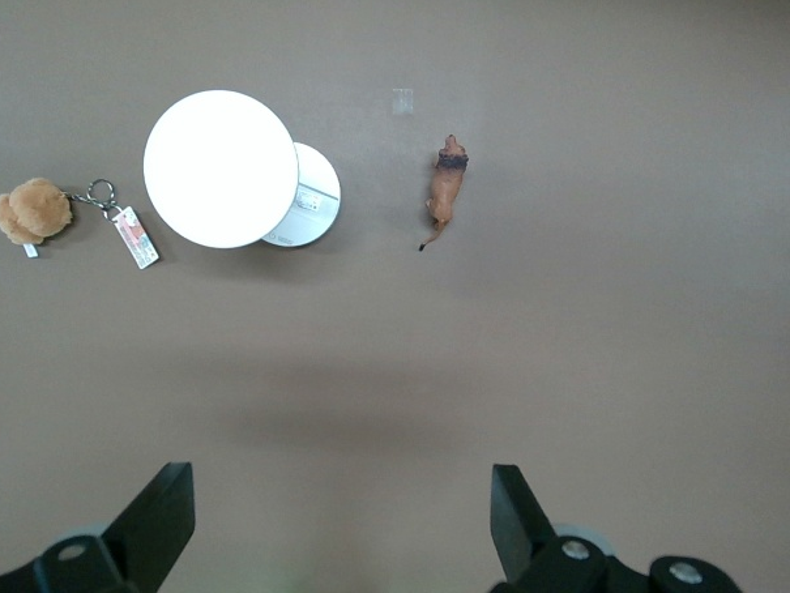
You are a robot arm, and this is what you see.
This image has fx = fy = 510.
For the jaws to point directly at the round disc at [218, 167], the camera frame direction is up.
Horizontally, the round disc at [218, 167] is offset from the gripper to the left.
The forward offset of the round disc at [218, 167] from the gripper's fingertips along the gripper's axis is 230 mm.
